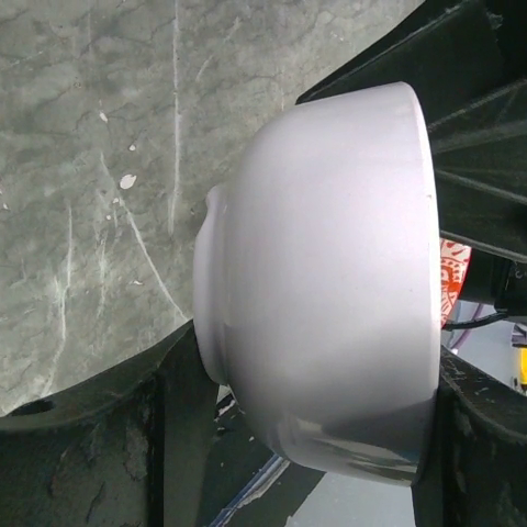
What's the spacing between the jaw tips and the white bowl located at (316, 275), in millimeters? 62
